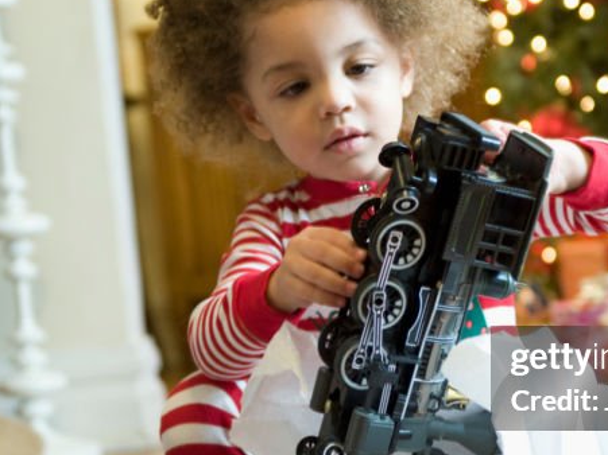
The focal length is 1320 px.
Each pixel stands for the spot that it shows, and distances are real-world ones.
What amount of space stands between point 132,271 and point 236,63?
1691mm

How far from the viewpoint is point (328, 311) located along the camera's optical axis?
116 centimetres

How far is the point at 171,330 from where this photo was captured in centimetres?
420

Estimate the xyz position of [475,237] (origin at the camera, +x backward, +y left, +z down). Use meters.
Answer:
(-0.82, -0.11, 0.01)

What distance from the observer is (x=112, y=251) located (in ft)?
9.37

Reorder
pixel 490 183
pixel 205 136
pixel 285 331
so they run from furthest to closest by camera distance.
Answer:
1. pixel 205 136
2. pixel 285 331
3. pixel 490 183

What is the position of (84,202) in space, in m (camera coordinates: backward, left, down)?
(-2.86, 0.47, -0.05)

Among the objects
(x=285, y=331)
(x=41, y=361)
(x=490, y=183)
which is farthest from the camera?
(x=41, y=361)

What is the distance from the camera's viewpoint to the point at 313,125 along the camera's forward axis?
3.67 ft

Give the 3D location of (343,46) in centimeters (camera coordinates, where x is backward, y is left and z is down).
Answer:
(-113, -3, -15)

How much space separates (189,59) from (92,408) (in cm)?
172

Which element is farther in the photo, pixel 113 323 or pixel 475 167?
pixel 113 323

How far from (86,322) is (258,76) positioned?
1.80 metres

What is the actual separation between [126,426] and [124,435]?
0.02m

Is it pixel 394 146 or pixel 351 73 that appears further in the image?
pixel 351 73

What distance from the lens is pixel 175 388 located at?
1256 millimetres

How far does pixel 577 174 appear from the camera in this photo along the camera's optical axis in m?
1.07

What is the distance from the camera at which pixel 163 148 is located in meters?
4.14

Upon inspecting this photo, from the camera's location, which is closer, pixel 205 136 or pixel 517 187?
pixel 517 187

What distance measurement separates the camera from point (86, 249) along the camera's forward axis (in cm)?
287

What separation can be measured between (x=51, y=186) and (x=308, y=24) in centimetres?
182

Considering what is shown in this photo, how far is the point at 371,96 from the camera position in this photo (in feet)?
3.72

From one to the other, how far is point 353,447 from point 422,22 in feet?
1.63
